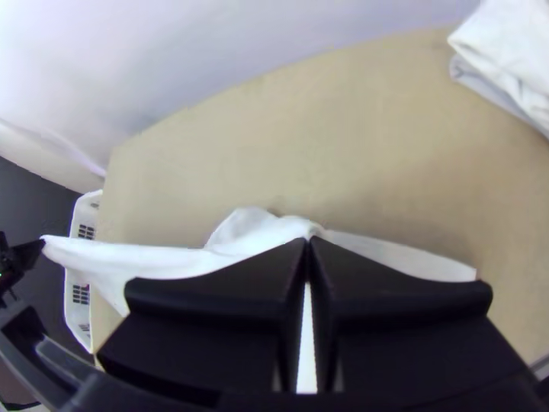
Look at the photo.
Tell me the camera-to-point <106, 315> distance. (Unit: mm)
539 mm.

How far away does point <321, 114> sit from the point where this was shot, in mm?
327 mm.

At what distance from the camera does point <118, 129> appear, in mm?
748 mm.

